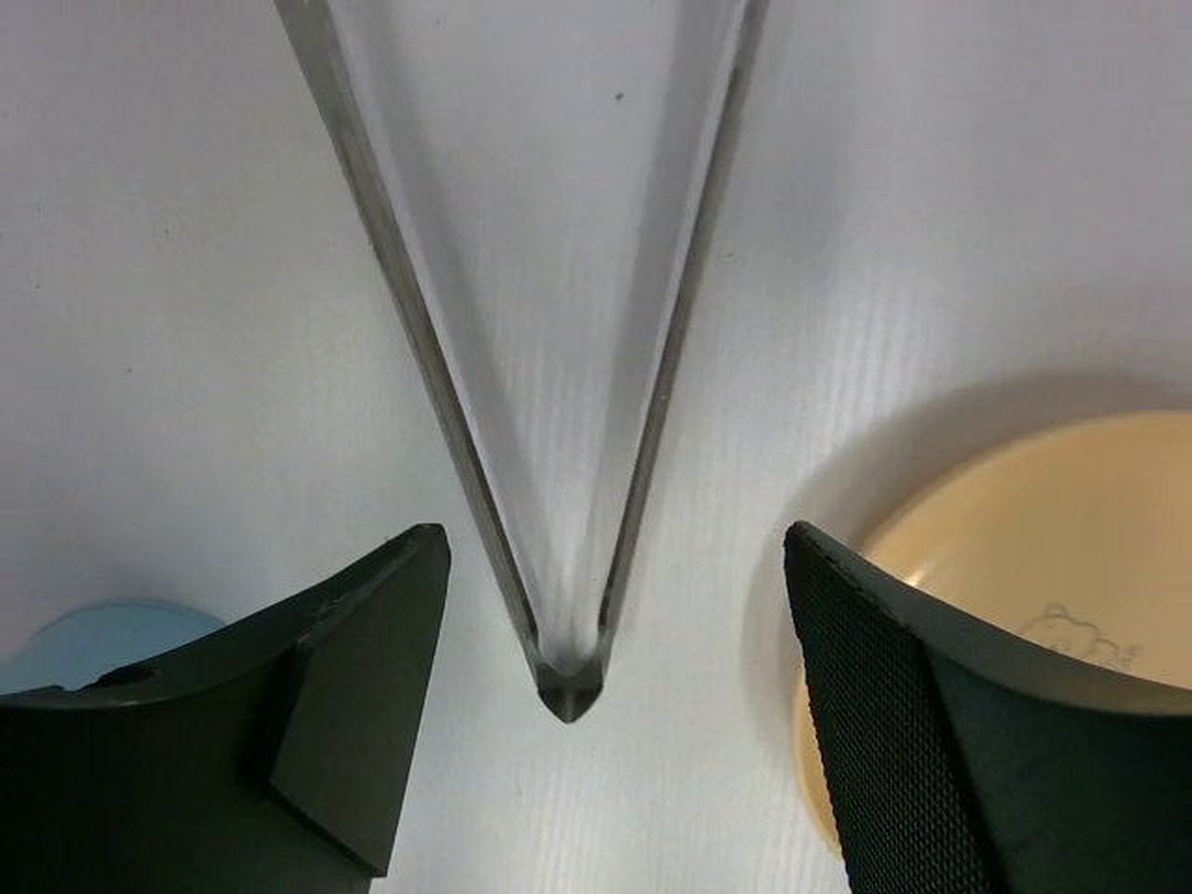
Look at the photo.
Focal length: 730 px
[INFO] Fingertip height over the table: 8 centimetres.
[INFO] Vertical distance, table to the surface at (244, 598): 0 centimetres.
